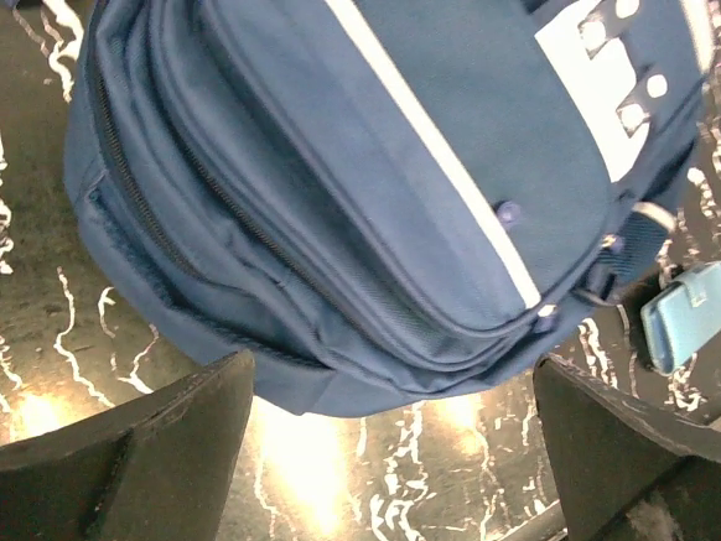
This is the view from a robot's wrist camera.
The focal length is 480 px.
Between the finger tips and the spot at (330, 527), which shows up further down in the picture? the spot at (330, 527)
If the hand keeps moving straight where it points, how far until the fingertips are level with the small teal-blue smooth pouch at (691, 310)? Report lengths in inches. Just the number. 8.3
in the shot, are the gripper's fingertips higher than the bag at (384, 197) no
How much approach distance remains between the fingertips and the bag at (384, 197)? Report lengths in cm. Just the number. 9.7
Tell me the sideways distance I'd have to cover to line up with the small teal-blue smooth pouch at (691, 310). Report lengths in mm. right by 282
